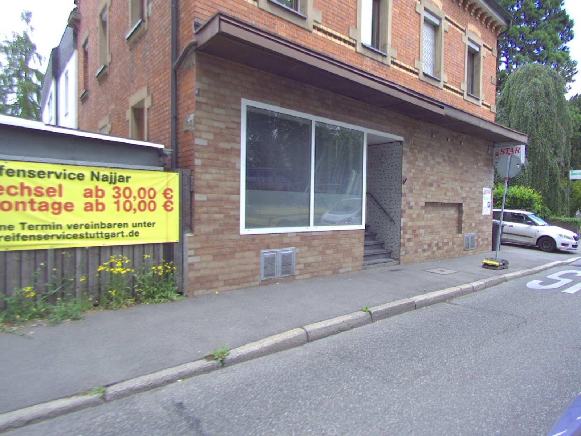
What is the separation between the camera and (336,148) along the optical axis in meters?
8.16

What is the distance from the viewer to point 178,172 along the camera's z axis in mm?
5501

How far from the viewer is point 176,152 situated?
5897 mm

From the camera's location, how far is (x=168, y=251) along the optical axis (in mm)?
5413

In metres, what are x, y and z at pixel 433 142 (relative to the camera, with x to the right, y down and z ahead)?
(3.93, -1.98, 9.72)

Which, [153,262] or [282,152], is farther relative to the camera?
[282,152]

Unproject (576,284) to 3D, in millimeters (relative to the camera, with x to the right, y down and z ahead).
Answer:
(6172, 1385, 7589)

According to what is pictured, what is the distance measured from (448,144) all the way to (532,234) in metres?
6.78

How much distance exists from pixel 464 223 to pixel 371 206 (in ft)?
11.6

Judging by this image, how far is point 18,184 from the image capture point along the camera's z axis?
4.35m

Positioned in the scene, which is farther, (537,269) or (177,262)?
(537,269)

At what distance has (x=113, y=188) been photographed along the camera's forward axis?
496cm

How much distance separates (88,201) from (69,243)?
56cm

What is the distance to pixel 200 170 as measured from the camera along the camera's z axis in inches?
218

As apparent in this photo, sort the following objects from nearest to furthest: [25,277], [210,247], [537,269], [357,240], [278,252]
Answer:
[25,277] → [210,247] → [278,252] → [357,240] → [537,269]

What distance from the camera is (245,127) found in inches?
238

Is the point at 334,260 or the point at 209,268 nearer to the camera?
the point at 209,268

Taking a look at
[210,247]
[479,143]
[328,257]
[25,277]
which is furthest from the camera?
[479,143]

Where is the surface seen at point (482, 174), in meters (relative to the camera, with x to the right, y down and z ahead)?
(6.33, -1.36, 11.67)

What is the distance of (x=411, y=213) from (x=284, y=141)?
4.93 metres

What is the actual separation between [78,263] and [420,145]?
8.07 metres

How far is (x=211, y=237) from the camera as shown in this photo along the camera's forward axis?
5710 millimetres

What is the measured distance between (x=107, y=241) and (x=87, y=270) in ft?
1.39
